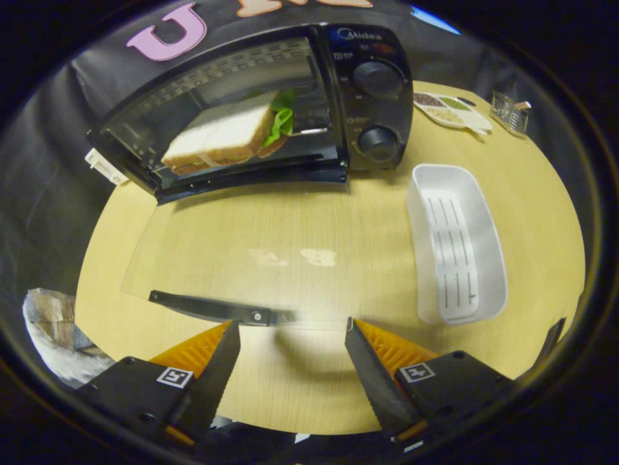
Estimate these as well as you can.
Question: Seen from the camera, which is farther off, the spot at x=418, y=226 or the spot at x=434, y=299? Format: JSON
Answer: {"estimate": "spot at x=418, y=226"}

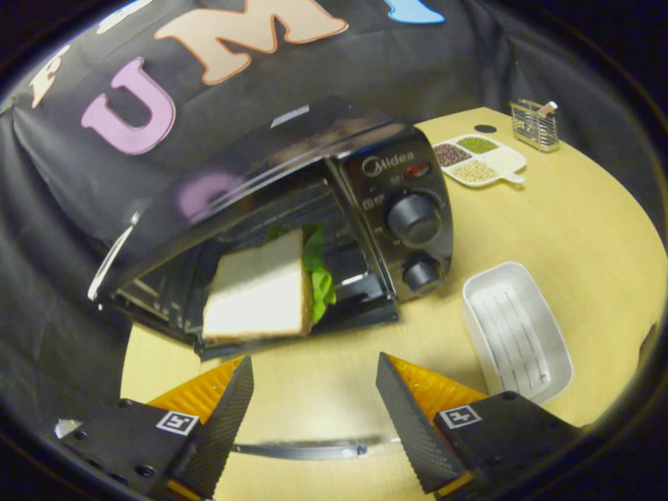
Question: Seen from the camera, which is farther off, the spot at x=357, y=361 or the spot at x=193, y=398? Format: JSON
Answer: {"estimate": "spot at x=357, y=361"}

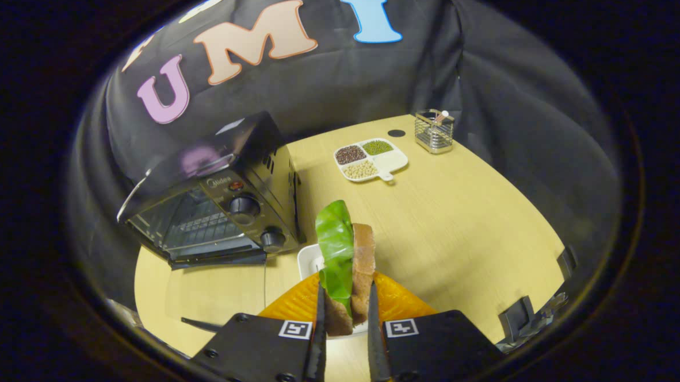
Question: Seen from the camera, which is farther off, the spot at x=203, y=222 or the spot at x=385, y=245? Format: JSON
Answer: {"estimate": "spot at x=203, y=222"}

